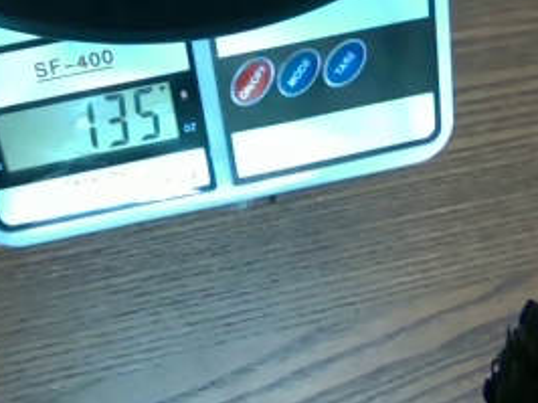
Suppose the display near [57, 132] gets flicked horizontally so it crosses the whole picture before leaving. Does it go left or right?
right
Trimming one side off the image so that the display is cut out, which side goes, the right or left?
left
